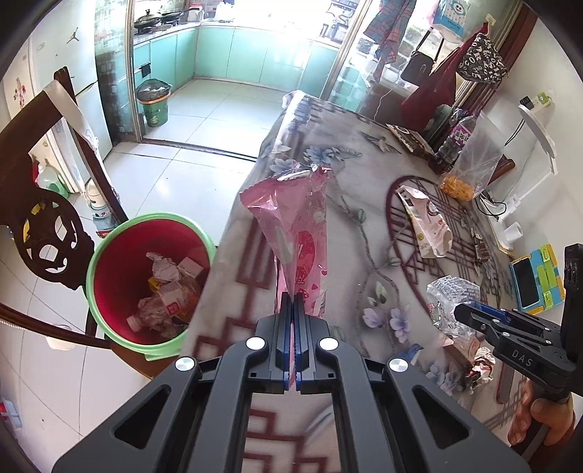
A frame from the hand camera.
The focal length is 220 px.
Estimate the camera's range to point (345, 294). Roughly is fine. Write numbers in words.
twenty-nine centimetres

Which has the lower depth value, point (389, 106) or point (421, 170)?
point (421, 170)

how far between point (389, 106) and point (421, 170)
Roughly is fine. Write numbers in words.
sixty-six centimetres

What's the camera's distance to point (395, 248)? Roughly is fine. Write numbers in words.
thirty-five centimetres

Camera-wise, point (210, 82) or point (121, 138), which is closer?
point (121, 138)

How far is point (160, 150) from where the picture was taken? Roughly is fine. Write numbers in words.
one hundred twenty-eight centimetres

